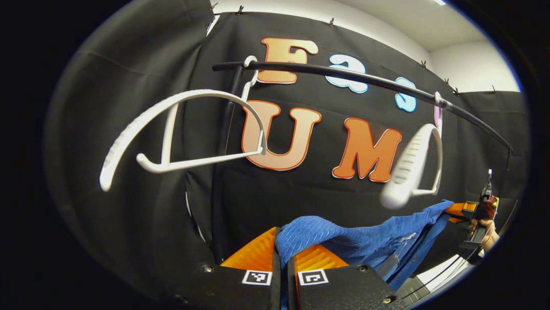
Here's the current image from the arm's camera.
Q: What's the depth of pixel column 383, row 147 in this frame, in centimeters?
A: 64.7 cm
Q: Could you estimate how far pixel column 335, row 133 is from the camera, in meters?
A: 0.638 m
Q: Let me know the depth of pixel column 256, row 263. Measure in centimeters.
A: 7.8 cm
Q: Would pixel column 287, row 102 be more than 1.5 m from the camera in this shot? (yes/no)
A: No
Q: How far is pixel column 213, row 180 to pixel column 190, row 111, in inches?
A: 21.4 in
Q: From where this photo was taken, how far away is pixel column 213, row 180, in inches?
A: 9.5 in
